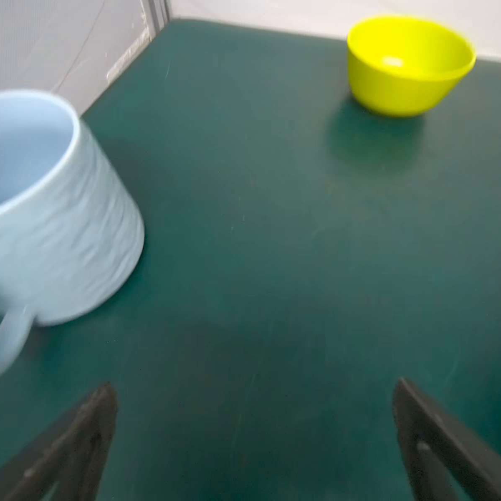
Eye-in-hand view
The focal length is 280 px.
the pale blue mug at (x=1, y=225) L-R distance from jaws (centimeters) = 10.1 to the left
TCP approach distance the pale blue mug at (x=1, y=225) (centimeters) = 4.0
